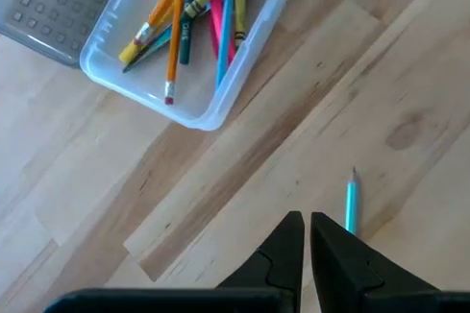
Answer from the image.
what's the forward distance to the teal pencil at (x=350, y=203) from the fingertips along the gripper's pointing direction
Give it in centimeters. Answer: 11.1 cm in the pointing direction.
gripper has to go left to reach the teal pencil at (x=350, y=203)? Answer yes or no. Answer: No
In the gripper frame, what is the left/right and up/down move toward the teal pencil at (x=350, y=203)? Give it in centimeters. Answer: Move 3.9 cm to the right and 4.2 cm down.
